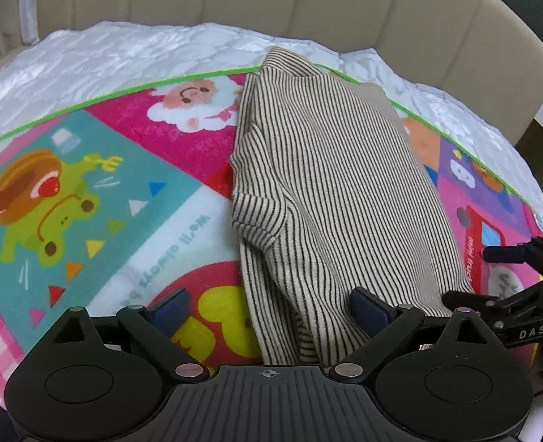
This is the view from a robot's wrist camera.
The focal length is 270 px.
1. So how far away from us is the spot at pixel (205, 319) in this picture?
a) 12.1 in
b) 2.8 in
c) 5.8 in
c
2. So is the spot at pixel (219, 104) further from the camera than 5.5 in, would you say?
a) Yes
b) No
a
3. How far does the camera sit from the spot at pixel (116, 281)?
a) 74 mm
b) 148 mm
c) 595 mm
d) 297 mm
b
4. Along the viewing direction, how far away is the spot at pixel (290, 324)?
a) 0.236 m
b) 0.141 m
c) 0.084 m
b
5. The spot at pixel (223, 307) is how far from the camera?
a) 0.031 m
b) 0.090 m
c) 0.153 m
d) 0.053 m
c
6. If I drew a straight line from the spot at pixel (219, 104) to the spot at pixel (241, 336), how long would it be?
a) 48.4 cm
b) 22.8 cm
b
